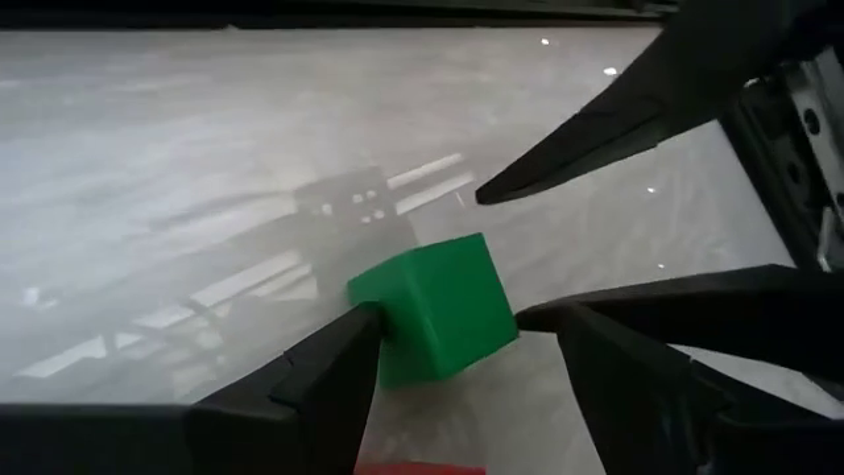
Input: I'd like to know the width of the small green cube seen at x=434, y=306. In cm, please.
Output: To grasp the small green cube seen at x=434, y=306, the gripper must open about 3.1 centimetres.
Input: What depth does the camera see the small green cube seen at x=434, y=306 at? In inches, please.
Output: Along the camera's viewing axis, the small green cube seen at x=434, y=306 is 3.8 inches out.
